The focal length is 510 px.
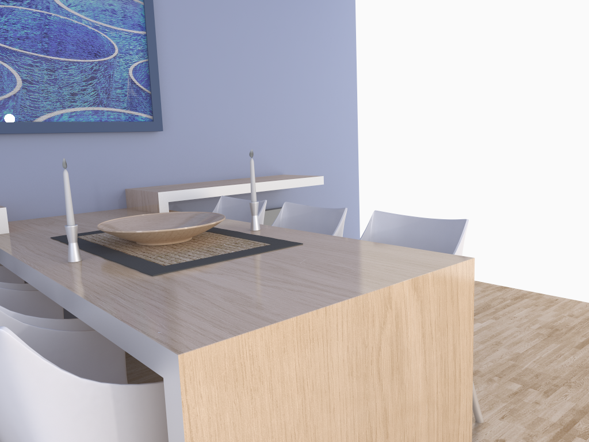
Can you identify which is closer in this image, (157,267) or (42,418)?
(42,418)

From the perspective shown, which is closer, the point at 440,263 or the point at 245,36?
the point at 440,263

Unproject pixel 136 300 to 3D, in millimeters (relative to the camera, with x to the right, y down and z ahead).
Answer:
(-391, 195, 1257)

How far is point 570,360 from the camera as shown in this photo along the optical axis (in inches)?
96.7

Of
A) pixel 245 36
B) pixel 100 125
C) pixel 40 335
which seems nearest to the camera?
pixel 40 335

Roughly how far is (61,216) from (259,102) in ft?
5.40

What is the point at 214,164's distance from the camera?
3635 mm

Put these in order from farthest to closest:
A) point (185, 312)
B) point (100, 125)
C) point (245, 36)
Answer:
point (245, 36) → point (100, 125) → point (185, 312)

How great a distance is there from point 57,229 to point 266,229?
1050 mm

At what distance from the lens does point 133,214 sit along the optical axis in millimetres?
2890

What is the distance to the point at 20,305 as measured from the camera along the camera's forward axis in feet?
5.96

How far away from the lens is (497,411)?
2.03 meters

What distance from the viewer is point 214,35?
3.54m

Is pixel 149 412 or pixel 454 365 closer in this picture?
pixel 149 412

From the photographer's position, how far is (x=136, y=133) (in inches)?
128

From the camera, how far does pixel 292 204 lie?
2.58m

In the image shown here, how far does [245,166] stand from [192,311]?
8.95 ft

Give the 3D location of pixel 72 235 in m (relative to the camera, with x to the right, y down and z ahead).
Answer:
(-0.74, 0.05, 1.70)

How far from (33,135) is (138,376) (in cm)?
147

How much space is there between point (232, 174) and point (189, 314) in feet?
8.77

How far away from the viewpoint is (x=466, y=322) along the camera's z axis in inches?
61.4

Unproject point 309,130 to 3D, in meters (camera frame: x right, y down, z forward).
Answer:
(0.12, -0.74, 4.19)

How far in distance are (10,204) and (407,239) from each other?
216 cm
